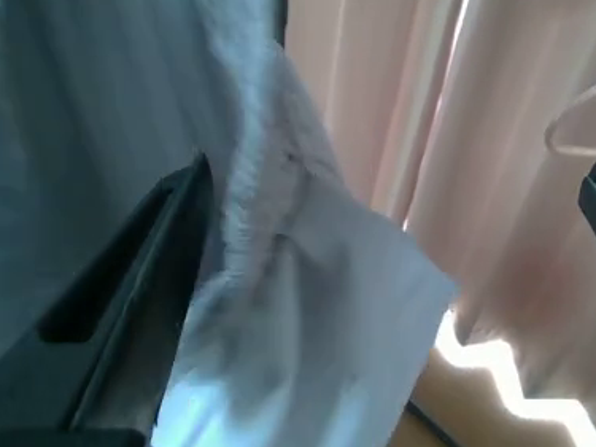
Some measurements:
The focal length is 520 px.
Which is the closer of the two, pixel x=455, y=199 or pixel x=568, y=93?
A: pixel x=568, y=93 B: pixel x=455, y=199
A: pixel x=568, y=93
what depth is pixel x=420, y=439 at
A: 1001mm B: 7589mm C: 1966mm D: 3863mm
A: 1001mm
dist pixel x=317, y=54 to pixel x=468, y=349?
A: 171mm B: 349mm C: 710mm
C: 710mm
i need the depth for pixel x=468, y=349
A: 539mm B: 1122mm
B: 1122mm
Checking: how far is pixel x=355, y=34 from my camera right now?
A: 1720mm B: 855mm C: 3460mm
B: 855mm
